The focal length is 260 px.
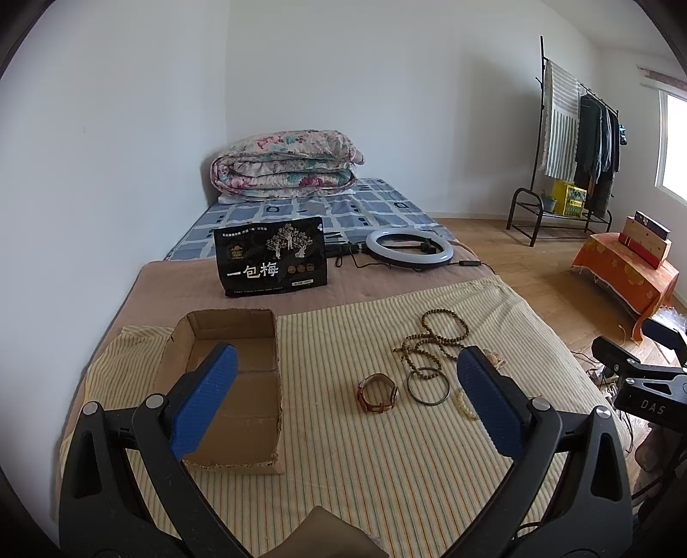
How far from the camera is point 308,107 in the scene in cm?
143.9

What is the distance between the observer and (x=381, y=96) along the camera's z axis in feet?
4.788

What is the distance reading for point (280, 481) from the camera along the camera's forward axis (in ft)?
0.764

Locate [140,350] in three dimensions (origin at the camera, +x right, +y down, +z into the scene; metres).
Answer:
(-0.382, 0.150, 0.372)

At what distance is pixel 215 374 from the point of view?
0.288 feet

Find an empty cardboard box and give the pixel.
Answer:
[236, 388]

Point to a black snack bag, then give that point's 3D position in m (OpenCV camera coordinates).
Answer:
[272, 261], at (-0.152, -0.020, 0.547)

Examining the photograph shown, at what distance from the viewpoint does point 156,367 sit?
34.9cm

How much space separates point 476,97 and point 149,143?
6.762ft

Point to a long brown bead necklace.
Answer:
[442,333]

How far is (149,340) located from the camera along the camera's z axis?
398mm

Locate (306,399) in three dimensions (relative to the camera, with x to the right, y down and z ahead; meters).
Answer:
(-0.053, 0.181, 0.341)

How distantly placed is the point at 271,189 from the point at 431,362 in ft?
3.576

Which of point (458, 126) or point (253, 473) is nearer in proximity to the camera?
point (253, 473)

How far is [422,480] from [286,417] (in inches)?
7.72

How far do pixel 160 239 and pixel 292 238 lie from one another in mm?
525

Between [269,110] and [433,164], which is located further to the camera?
[433,164]

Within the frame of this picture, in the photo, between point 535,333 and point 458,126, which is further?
point 458,126

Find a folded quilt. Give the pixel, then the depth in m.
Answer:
(286, 165), 1.168 m

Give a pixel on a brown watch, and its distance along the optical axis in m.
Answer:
[378, 392], 0.355 m

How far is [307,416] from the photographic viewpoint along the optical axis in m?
0.316

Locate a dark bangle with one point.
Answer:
[428, 384]

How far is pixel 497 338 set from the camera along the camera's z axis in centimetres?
43.9
